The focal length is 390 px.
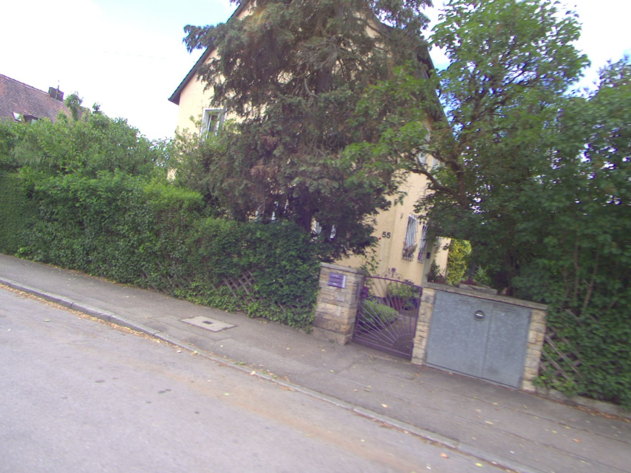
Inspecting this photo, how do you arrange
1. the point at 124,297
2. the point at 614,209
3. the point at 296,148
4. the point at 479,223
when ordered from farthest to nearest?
1. the point at 124,297
2. the point at 296,148
3. the point at 479,223
4. the point at 614,209

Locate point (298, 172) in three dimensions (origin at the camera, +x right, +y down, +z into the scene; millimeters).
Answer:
(-286, -1012, 6456)

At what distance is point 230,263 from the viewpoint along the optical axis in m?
7.17

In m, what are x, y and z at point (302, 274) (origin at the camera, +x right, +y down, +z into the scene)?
(-0.22, 0.62, 6.56)

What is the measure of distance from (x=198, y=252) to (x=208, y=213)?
836 mm

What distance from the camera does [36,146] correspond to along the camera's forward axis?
33.3ft

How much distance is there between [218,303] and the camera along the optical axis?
7261 millimetres

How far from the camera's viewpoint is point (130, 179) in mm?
8269

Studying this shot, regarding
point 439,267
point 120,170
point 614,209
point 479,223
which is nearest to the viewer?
point 614,209

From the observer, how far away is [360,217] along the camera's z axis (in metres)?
7.08

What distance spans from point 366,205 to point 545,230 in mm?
2533

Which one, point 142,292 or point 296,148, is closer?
point 296,148

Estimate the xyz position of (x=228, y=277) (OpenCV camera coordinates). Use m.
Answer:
(-1.64, 0.75, 7.31)

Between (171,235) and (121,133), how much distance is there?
10.1 ft

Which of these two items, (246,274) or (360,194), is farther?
(246,274)

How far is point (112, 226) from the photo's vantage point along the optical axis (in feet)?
27.8

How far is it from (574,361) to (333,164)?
3964 mm

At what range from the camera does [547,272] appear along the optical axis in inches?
220

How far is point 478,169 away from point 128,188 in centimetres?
683

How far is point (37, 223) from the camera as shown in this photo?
998 cm

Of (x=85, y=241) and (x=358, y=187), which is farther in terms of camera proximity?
(x=85, y=241)

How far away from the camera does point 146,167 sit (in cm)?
875

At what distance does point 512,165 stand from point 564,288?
1.71m
